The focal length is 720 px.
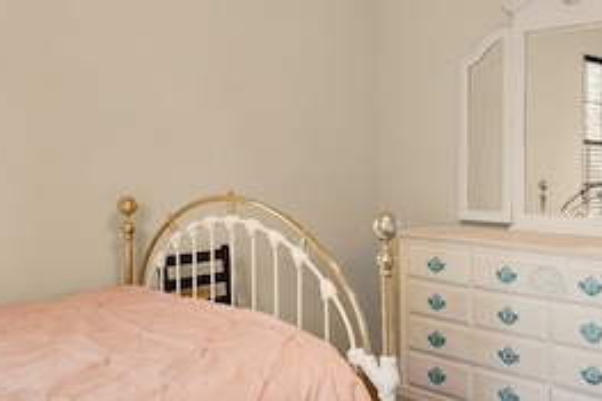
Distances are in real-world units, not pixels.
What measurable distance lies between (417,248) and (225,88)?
1.14m

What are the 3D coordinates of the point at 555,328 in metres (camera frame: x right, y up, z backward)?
(0.99, -0.49, -2.76)

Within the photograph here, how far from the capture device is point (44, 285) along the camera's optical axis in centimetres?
278

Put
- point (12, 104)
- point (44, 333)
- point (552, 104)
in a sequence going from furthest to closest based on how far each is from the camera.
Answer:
point (552, 104) → point (12, 104) → point (44, 333)

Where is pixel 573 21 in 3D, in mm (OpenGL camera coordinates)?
(1211, 793, -3051)

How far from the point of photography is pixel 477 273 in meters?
3.01

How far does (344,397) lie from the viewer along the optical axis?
179 cm

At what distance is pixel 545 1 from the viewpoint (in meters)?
3.15

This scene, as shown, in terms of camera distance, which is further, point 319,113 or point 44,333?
point 319,113

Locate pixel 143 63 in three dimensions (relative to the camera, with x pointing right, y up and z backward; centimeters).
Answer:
(-65, 58, -301)

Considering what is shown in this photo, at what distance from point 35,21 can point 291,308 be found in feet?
5.72

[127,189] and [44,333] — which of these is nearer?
[44,333]

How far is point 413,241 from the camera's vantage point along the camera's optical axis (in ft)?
10.7

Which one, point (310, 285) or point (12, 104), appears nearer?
point (12, 104)

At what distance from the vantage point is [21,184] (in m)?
2.69

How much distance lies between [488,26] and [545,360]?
1602 millimetres

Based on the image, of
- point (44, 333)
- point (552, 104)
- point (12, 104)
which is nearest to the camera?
point (44, 333)

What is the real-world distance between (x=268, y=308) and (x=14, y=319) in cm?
142

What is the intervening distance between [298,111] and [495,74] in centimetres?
99

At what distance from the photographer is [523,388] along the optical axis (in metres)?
2.90

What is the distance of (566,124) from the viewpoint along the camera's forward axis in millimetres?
3111

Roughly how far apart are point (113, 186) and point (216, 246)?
552mm

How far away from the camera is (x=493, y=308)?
9.72 ft
